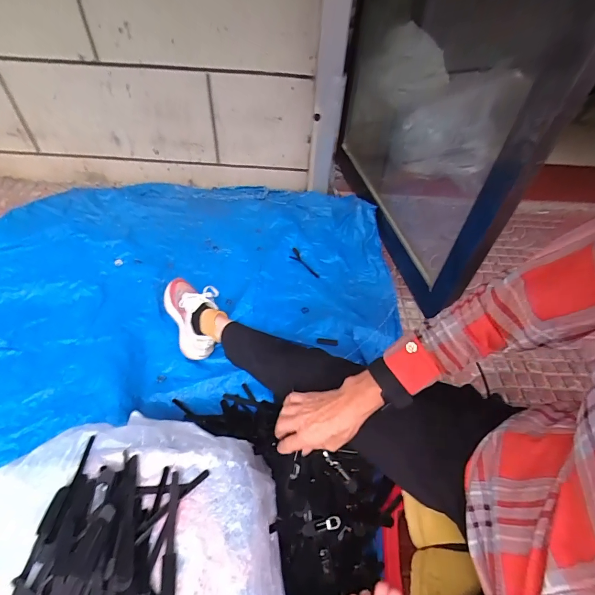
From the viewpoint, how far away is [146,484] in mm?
472

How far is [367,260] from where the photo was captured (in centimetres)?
111.3

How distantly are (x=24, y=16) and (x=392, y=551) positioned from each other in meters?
1.626

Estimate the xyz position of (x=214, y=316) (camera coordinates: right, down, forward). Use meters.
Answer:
(-0.200, 0.045, 0.820)

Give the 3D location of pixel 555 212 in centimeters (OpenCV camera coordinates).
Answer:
(109.7, -36.3, 144.7)

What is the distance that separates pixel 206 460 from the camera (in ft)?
1.603

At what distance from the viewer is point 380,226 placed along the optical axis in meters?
1.188

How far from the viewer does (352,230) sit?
1174 mm

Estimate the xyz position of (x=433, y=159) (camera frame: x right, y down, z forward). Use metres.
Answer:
(0.591, -0.602, 1.485)

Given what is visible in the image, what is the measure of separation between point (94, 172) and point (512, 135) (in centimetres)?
139.4

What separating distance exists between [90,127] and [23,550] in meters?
1.234

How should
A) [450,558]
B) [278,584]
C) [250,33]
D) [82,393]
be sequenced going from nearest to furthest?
[450,558]
[278,584]
[82,393]
[250,33]

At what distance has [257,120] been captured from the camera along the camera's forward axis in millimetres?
1173

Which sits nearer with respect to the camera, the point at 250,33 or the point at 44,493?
the point at 44,493

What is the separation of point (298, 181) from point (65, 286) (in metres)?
0.899

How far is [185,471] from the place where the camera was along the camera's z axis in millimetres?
480

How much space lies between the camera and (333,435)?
0.415 meters

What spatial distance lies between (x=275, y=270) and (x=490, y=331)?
30.54 inches

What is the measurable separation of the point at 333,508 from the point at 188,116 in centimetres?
123.0

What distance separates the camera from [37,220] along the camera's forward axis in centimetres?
112.7

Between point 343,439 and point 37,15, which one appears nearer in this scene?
point 343,439

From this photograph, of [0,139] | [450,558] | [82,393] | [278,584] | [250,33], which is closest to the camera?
[450,558]

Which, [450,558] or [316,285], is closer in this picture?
[450,558]
